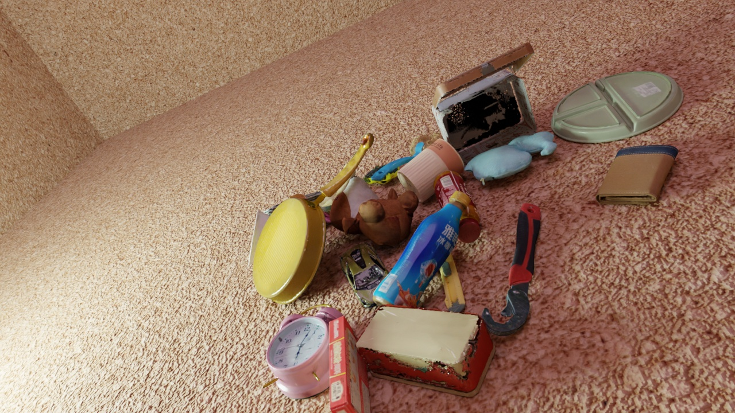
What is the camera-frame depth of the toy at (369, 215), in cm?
98.9
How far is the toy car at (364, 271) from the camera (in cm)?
89.2
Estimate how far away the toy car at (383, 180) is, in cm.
116.7
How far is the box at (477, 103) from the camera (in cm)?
100.8
